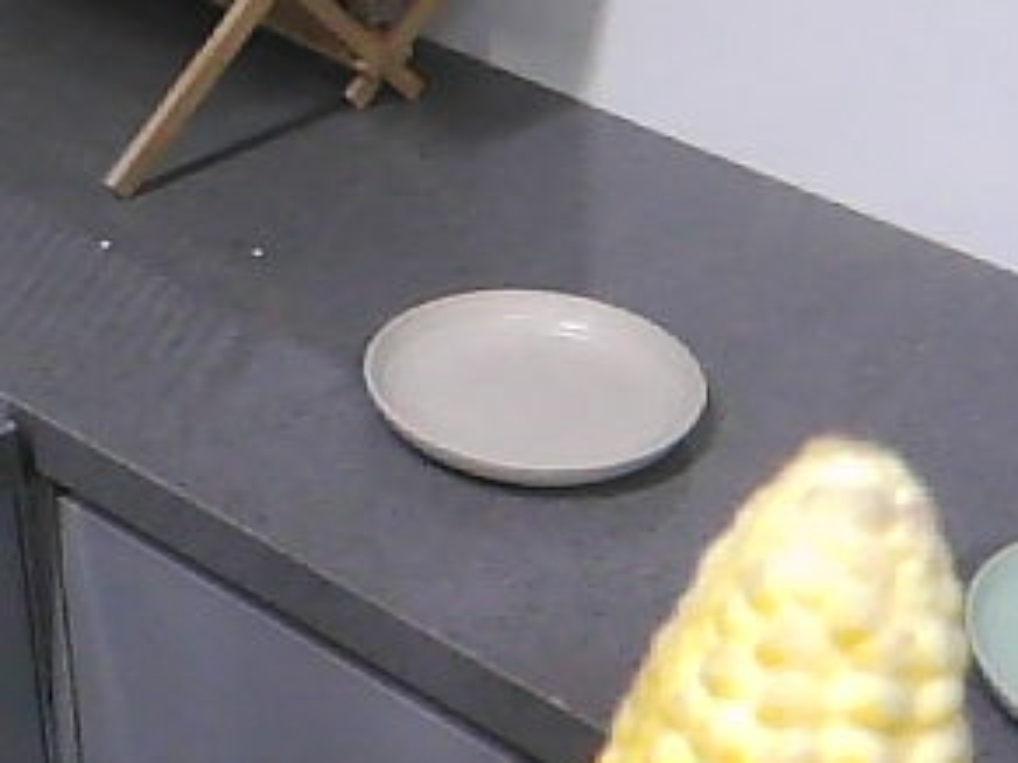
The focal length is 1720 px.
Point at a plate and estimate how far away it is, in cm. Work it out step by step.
Pixel: (522, 386)
Edge pixels: (369, 386), (704, 386)
Size in pixels = 704 - 369 = 335 px
Physical size ≈ 19.5 cm
Depth = focal length · physical size / size in pixels = 1720 · 19.5 / 335 = 100.1 cm
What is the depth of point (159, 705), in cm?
101.4
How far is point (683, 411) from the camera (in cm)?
100.8
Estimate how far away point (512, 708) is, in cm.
85.0
